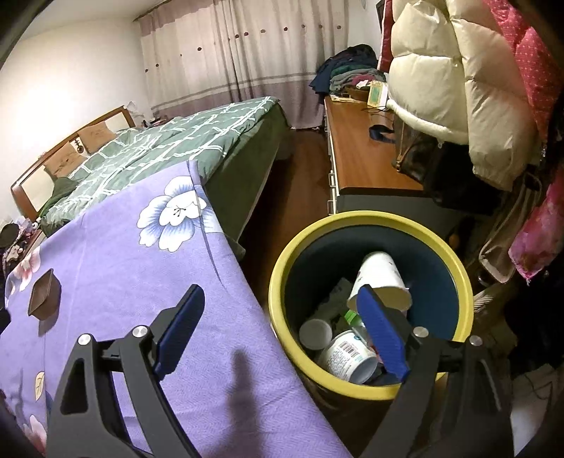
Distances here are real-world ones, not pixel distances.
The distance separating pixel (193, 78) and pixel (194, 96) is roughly 29.8 centimeters.
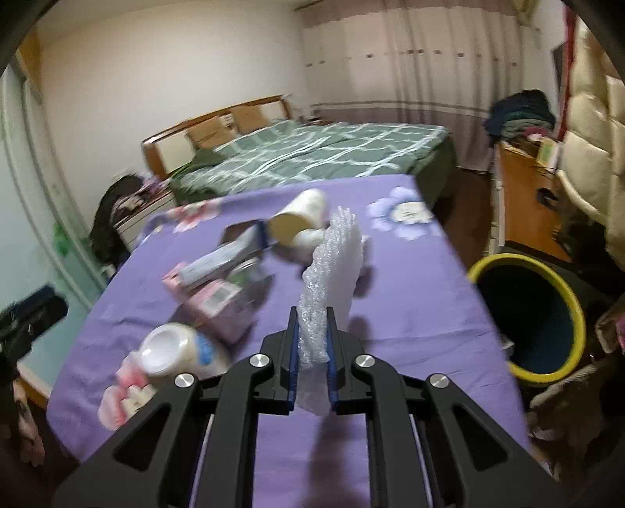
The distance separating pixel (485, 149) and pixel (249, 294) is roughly 299.2 centimeters.
